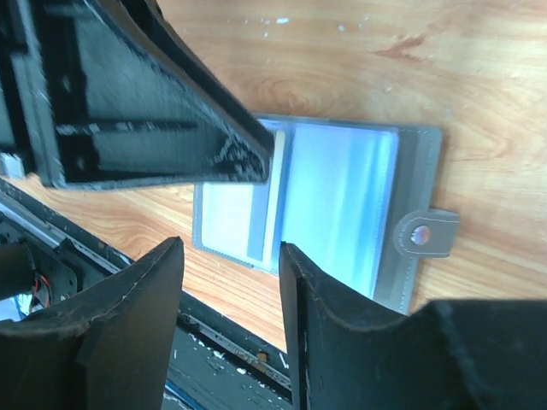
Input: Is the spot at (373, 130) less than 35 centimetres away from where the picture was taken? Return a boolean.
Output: true
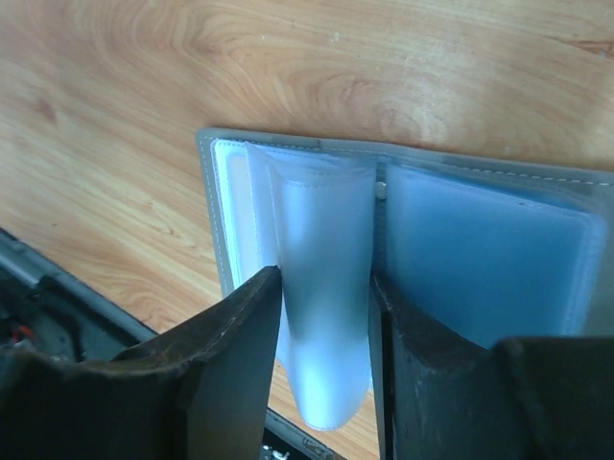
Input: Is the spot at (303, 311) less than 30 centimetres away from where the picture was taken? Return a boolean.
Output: true
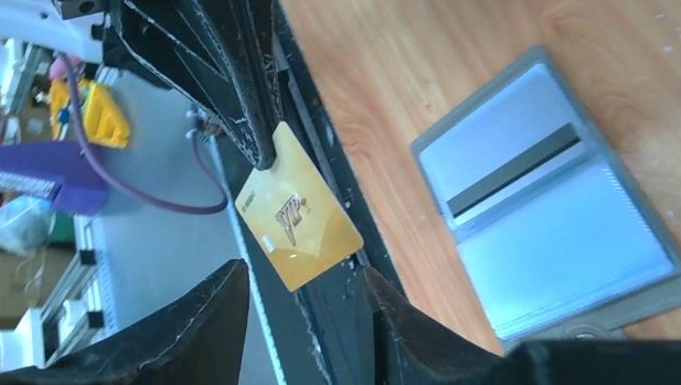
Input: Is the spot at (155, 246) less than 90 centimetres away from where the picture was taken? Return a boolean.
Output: true
